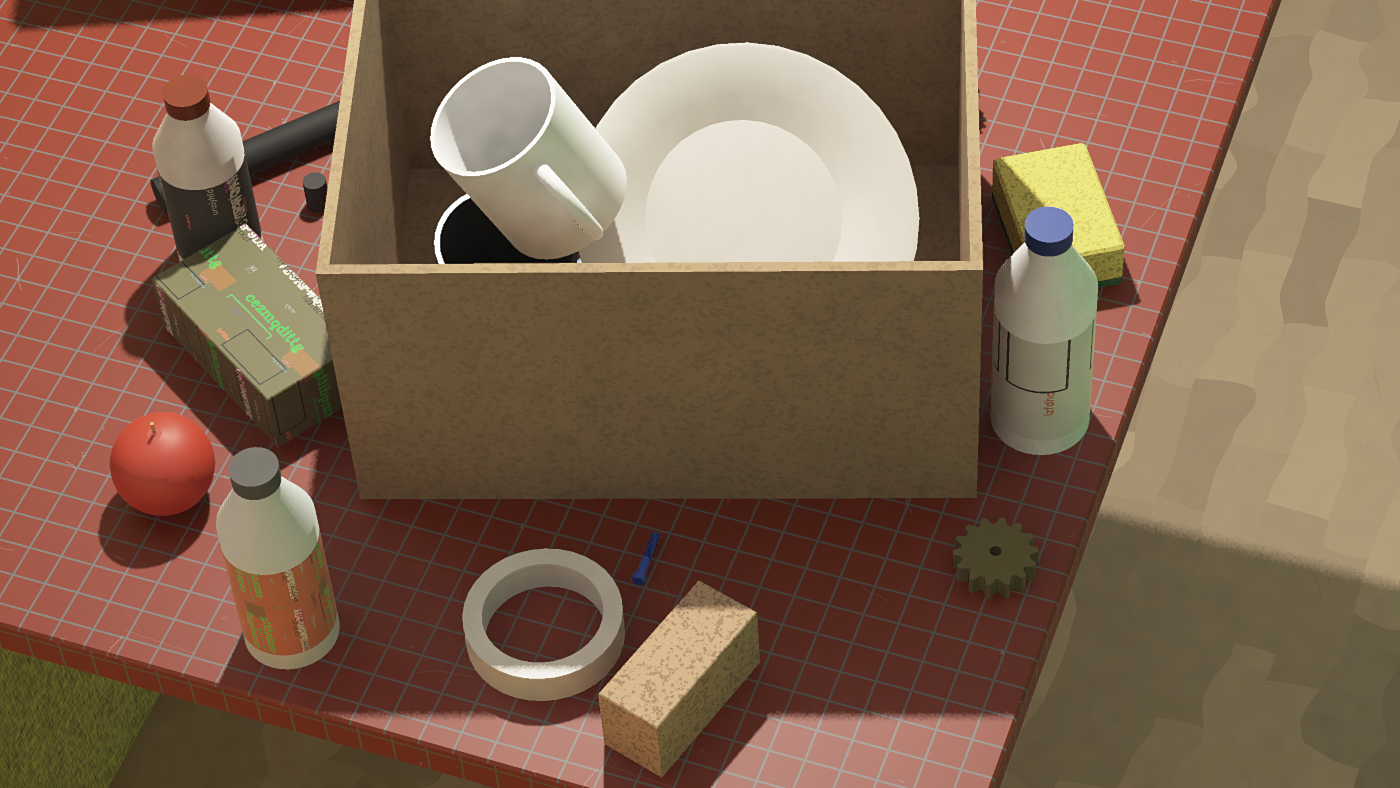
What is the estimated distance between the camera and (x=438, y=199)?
7.783ft

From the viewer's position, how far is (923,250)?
2.321m

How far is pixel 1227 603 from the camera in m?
3.253

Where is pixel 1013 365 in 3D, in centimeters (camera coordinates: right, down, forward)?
(19.9, -1.8, 214.8)

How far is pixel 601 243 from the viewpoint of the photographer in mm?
2170

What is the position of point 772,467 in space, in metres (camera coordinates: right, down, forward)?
(0.046, 0.047, 2.168)

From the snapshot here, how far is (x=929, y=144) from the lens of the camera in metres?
2.355

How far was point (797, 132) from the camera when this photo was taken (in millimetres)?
2204

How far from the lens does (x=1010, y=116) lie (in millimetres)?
2403

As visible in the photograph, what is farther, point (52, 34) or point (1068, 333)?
point (52, 34)

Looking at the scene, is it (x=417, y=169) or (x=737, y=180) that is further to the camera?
(x=417, y=169)

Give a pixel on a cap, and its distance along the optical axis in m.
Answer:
[315, 191], 2.357 m

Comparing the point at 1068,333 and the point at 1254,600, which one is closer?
the point at 1068,333

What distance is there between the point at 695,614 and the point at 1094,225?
0.422m

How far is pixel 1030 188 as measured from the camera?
2.305 m

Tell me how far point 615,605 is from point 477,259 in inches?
10.75

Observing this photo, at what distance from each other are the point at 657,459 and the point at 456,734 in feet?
0.730

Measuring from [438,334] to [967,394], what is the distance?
0.330 m

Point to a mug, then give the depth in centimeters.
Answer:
[547, 176], 205.3 centimeters
